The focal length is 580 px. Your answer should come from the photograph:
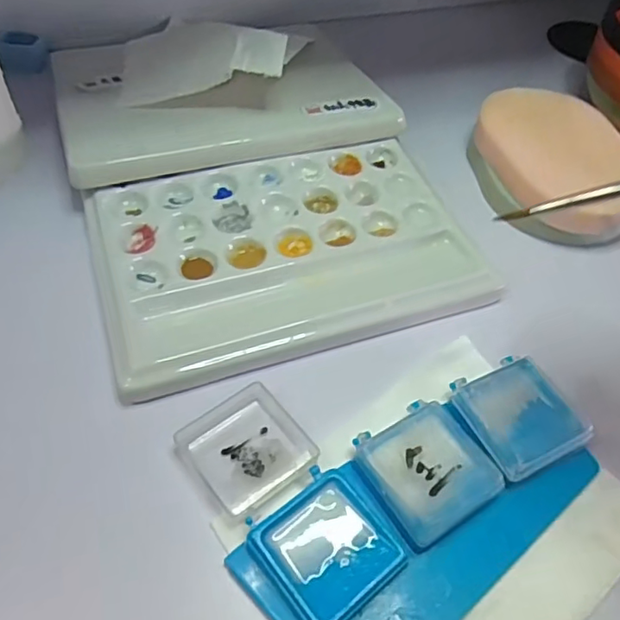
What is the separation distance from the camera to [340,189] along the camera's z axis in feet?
0.999

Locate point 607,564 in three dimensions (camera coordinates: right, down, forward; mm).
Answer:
(107, 91, 207)

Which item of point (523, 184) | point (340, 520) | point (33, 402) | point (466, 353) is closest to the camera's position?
point (340, 520)

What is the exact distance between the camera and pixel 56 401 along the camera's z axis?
0.360 m

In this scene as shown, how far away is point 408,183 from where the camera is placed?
12.24 inches

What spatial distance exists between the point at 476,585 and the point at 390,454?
52 millimetres

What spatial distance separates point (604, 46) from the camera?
351 mm

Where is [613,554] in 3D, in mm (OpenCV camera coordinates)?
(110, 89, 209)

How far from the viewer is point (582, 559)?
0.208 m

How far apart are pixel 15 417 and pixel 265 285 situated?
0.597ft

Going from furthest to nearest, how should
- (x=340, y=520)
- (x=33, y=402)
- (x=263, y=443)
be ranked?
(x=33, y=402) > (x=263, y=443) > (x=340, y=520)

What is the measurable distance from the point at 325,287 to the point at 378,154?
9.7 cm

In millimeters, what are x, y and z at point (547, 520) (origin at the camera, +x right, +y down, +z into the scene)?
(89, 79, 217)

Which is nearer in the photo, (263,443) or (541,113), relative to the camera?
(263,443)

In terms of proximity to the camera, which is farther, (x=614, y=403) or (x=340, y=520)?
(x=614, y=403)

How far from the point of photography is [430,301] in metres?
0.283

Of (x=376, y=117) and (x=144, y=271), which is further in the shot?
(x=376, y=117)

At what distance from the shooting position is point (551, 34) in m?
0.462

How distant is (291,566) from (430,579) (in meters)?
0.049

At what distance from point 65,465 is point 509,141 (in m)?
0.317

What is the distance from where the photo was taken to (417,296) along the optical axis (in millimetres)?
284

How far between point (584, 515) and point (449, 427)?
0.060 m

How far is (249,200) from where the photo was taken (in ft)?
0.964
